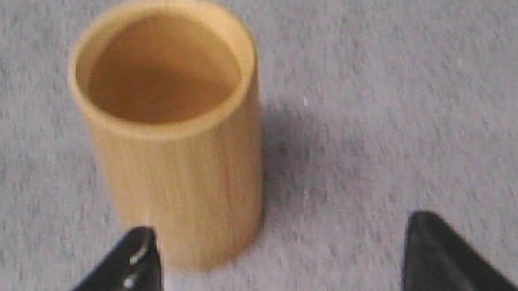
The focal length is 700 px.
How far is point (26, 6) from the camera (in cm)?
50.6
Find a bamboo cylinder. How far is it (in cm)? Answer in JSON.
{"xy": [164, 67], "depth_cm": 34.3}
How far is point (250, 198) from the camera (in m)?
0.35
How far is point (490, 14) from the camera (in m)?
0.50
